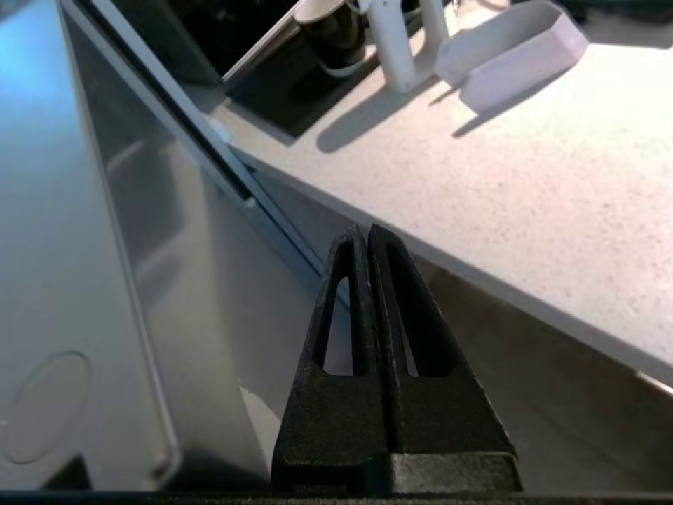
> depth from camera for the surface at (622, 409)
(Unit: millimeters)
1073 millimeters
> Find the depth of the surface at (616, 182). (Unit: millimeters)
441 millimeters
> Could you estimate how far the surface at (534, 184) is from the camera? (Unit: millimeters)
473 millimeters
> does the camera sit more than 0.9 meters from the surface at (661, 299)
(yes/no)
no
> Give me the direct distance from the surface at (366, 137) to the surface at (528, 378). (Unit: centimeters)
86.9 centimeters
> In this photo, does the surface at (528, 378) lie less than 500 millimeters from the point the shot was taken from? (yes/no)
no
